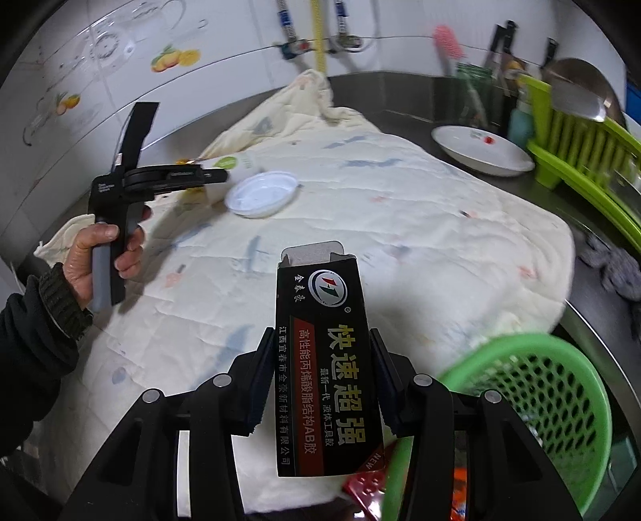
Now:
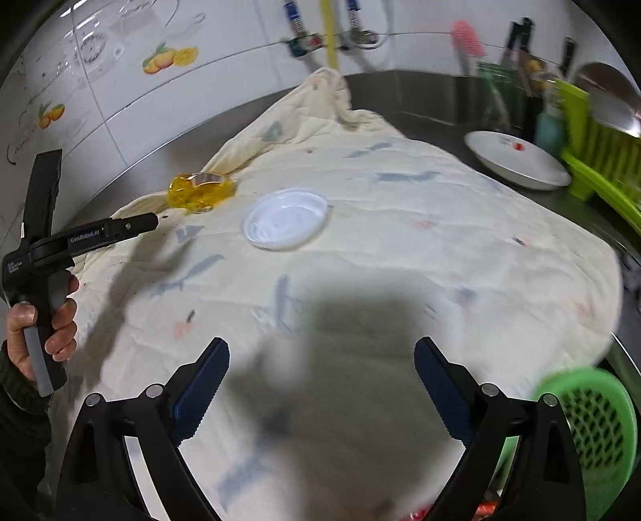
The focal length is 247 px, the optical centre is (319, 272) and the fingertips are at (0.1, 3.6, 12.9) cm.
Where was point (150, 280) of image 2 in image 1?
[150, 245]
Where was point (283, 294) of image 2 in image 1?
[254, 249]
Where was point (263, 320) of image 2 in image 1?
[237, 268]
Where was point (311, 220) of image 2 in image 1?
[283, 195]
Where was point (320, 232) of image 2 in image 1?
[289, 204]
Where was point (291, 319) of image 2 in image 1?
[258, 266]
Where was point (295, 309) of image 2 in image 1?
[262, 259]
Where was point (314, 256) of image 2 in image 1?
[282, 222]
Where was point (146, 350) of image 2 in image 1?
[142, 297]
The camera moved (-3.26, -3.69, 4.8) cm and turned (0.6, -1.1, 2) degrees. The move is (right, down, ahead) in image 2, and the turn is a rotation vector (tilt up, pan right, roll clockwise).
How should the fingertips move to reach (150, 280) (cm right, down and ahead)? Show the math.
Match in image 1: (150, 245)
Lens distortion: too large to triangulate
Depth: about 25.8 cm
Right of the camera: about -21.3 cm
Down from the camera: about 1.0 cm
Offset = (right, down, depth) - fingertips = (-21.3, 1.0, 25.8) - (0.1, 3.6, 12.9) = (-21.4, -2.6, 12.9) cm
Would the fingertips close on that exact spot? no
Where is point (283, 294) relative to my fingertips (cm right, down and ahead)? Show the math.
Match in image 1: (254, 249)
Lens distortion: small
With the camera's turn undone = (254, 249) rotated by (-0.6, 1.1, -2) degrees = (258, 254)
Parallax in y = 254 - 294 = -40 px
Pixels from centre = 254 - 272 = -18 px
Depth = (focal length * move down - pixels from centre * move ahead) / parallax = (247 * (-3.69) - (-18) * 4.8) / (-40) = (-911.43 - (-86.4)) / (-40) = -825.03 / (-40) = 20.6 cm
Right of the camera = (x - centre x) * depth / focal length = (283 - 319) * 20.6 / 247 = -3.0 cm
Down from the camera = (y - centre y) * depth / focal length = (294 - 272) * 20.6 / 247 = 1.8 cm
Offset = (right, down, depth) - fingertips = (-3.0, 1.8, 20.6) - (0.1, 3.6, 12.9) = (-3.1, -1.8, 7.7) cm
Would the fingertips close on that exact spot? no
